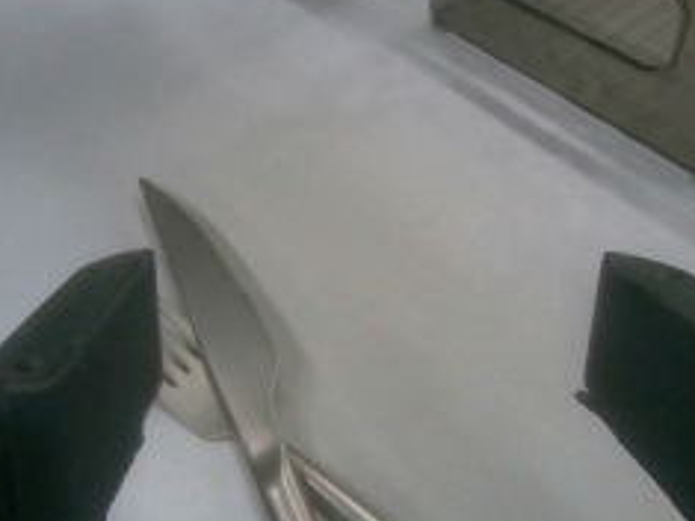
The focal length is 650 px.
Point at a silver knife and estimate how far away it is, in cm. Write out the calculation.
Pixel: (235, 341)
Opposite edges: (222, 400), (274, 379)
Apparent size = √((274 - 222)² + (400 - 379)²) = 56 px
Actual size ≈ 1.6 cm
Distance from the camera = focal length × actual size / apparent size = 650 × 1.6 / 56 = 18.6 cm
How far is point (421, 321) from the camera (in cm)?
20.2
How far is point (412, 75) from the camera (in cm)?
27.4
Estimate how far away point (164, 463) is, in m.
0.18
